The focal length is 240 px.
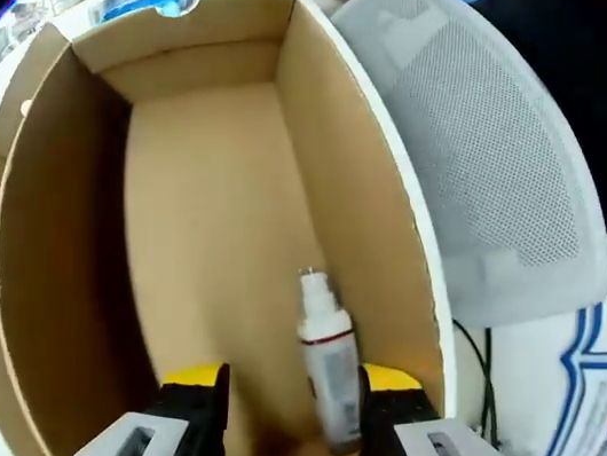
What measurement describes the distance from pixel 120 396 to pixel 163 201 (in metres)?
0.13

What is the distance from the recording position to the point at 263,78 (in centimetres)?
18.1

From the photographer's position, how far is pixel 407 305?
0.271 ft

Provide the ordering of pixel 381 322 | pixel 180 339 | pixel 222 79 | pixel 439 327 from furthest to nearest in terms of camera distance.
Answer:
pixel 222 79 > pixel 180 339 > pixel 381 322 > pixel 439 327

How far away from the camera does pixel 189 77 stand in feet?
0.49

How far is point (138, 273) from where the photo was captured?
0.405ft

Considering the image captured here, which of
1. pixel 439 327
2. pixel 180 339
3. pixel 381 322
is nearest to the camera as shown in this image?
pixel 439 327

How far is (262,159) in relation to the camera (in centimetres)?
16.6

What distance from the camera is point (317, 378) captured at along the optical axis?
4.36 inches

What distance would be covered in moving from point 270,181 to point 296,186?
1.8 centimetres

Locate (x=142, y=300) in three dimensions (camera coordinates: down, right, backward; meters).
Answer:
(0.042, -0.098, -0.120)

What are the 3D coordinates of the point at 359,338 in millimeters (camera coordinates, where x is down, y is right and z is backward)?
(60, 31, -122)

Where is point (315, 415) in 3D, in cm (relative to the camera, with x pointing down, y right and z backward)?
(12.3, 0.9, -12.6)

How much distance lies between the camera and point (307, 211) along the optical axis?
16.4cm

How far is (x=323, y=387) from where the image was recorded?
0.11 m

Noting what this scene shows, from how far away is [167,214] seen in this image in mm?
138

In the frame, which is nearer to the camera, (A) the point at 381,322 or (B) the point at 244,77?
(A) the point at 381,322

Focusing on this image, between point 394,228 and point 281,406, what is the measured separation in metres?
0.13

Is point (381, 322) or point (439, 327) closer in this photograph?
point (439, 327)

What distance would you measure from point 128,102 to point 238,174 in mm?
123

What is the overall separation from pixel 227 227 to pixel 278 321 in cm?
6.7

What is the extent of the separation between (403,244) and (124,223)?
6.28 inches

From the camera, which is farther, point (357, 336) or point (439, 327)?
point (357, 336)
